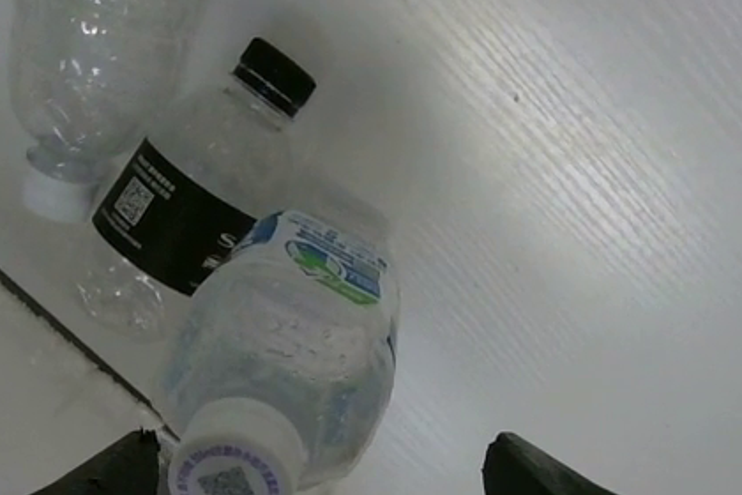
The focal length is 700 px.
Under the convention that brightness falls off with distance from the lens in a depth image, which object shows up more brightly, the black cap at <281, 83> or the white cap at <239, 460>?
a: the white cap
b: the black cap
a

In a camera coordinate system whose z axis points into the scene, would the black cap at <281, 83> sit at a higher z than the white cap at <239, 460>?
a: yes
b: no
a

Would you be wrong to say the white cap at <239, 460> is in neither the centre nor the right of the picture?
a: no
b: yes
a

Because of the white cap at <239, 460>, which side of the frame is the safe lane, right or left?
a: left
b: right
b

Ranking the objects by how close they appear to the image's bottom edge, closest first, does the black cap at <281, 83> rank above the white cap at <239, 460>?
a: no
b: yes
a

